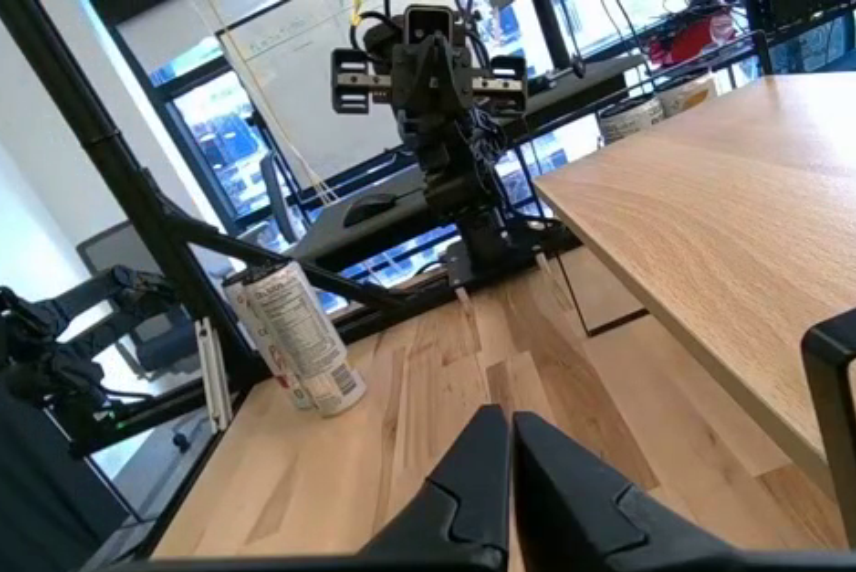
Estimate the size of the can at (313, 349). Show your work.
Physical span ≈ 15.5 cm
Endpoints: (265, 268), (347, 406)
Span in the image = √((347 - 265)² + (406 - 268)²) = 161 px
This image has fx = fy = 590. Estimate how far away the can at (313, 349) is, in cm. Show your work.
Distance from the camera = focal length · physical span / span in the image = 590 · 15.5 / 161 = 56.8 cm
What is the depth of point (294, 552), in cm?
42.0
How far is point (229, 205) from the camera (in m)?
3.691
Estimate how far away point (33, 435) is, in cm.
244.7
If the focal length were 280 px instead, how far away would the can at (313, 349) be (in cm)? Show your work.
Distance from the camera = focal length · physical span / span in the image = 280 · 15.5 / 161 = 27.0 cm
